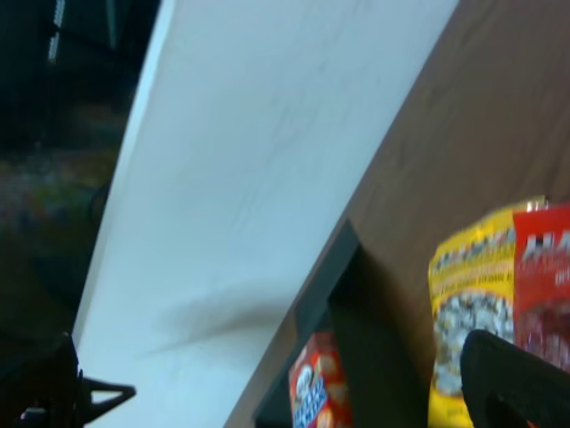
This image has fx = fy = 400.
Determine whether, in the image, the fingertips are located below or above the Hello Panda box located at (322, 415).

above

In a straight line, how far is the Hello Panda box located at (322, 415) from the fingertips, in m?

0.249

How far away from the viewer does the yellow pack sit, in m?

0.308

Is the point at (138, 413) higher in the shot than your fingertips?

no

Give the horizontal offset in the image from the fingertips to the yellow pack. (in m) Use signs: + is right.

0.161

